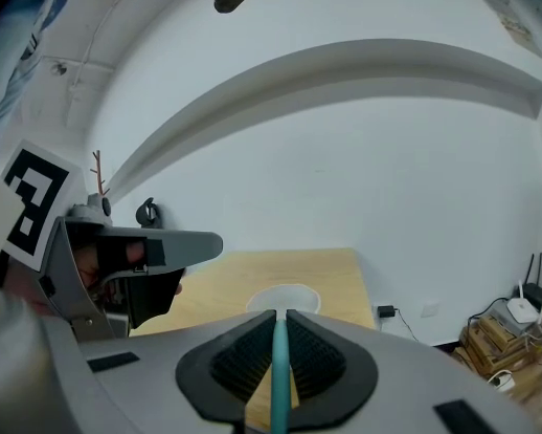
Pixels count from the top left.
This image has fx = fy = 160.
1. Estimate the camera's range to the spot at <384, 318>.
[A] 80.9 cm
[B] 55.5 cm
[B] 55.5 cm
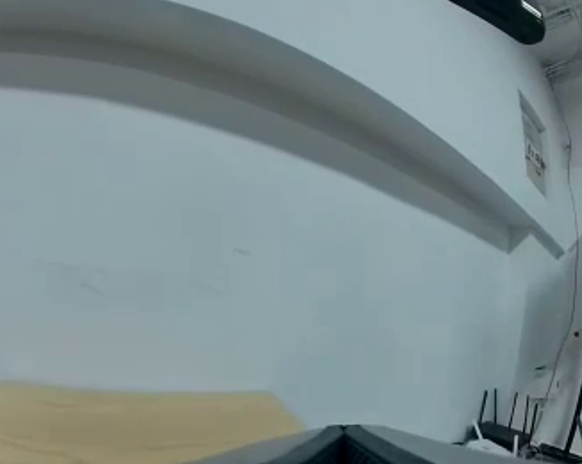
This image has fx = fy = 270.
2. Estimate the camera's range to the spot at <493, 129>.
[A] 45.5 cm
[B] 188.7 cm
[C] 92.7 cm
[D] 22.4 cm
[C] 92.7 cm
